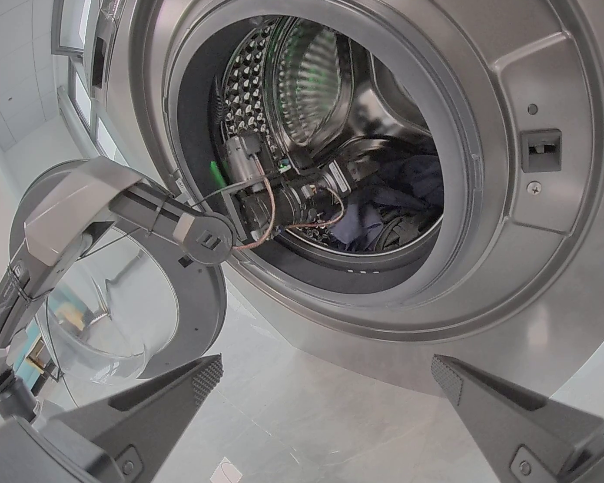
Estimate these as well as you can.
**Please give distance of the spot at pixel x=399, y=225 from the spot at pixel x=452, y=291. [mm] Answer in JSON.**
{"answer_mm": 147}

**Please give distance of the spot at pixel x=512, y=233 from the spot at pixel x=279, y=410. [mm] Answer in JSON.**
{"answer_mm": 612}

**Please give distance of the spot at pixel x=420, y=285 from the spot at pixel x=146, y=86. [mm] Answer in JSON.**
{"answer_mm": 352}

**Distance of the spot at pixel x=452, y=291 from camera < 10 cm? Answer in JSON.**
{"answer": false}

